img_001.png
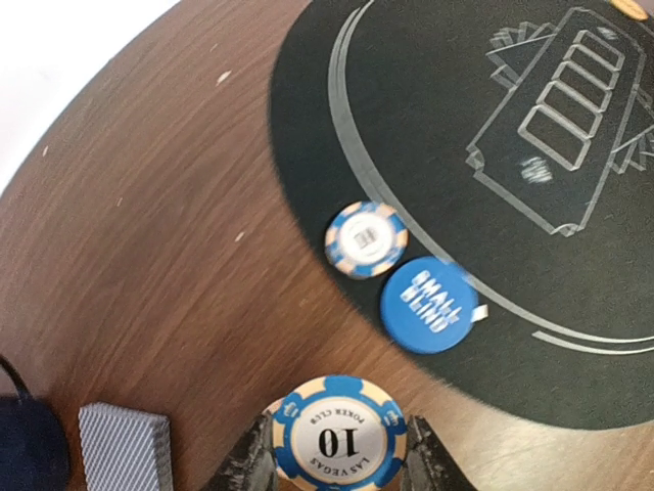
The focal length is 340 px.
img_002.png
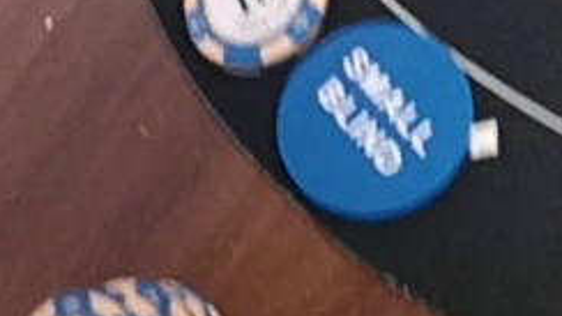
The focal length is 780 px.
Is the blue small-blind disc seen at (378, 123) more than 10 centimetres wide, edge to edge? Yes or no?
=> no
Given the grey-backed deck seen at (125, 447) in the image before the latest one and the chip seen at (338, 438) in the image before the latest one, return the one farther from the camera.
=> grey-backed deck
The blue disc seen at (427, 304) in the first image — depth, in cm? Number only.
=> 16.9
